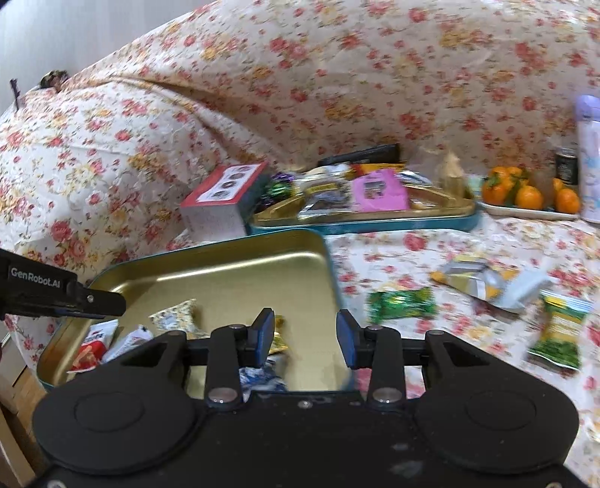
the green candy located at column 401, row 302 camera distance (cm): 22
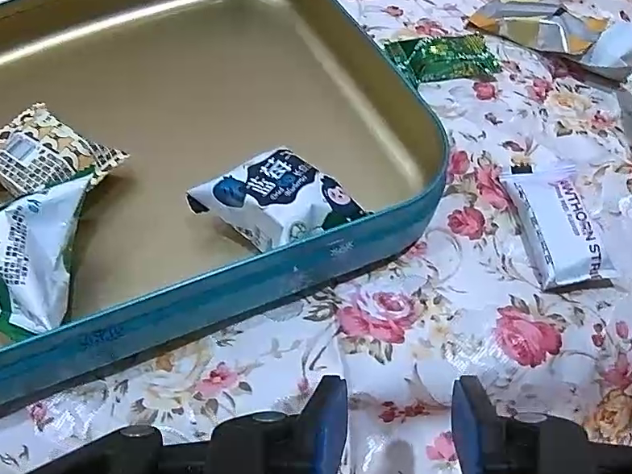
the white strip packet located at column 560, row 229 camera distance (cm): 24
